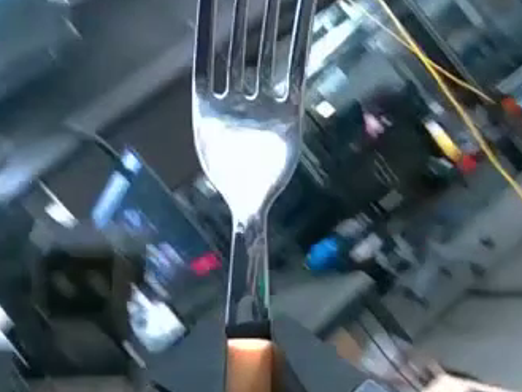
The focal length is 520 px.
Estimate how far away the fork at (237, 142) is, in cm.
12.1
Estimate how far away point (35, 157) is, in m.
3.529
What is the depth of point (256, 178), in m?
0.116
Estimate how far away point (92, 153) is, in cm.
358.2
